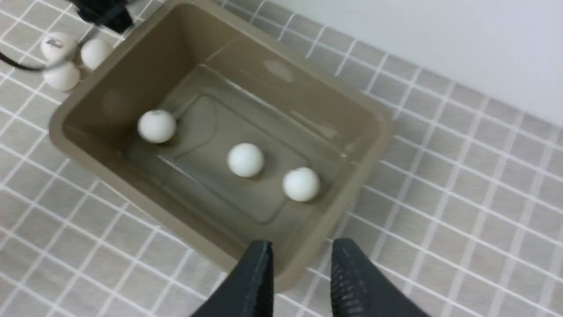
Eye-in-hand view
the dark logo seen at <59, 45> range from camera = 0.55 metres
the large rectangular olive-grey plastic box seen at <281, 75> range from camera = 0.47 metres
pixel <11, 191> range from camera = 0.49 metres
